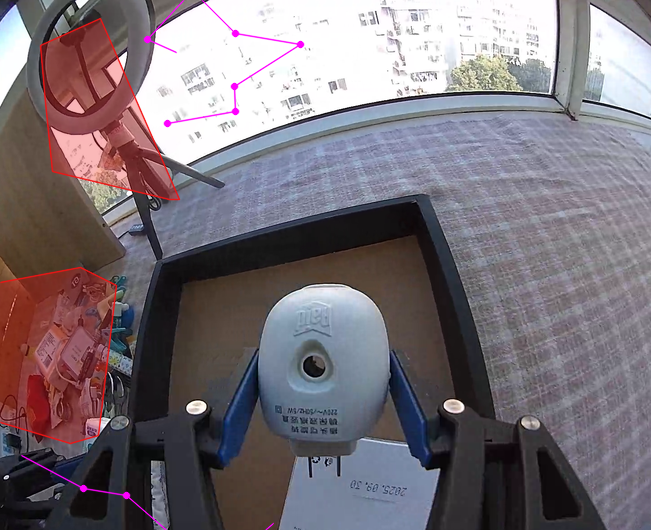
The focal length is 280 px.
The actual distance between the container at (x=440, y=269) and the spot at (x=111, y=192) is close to 69cm.
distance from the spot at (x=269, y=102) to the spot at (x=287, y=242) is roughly 30cm
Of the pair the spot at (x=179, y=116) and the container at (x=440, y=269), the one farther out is the spot at (x=179, y=116).
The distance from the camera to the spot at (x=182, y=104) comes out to 39cm.
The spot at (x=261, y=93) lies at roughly 41cm from the camera.
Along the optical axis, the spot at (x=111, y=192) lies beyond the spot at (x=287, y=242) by 21cm.
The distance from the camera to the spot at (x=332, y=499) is 14cm.
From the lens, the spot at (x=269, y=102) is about 43cm away.
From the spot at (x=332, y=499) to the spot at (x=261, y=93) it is 54cm.
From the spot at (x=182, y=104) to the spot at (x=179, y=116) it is 3cm.
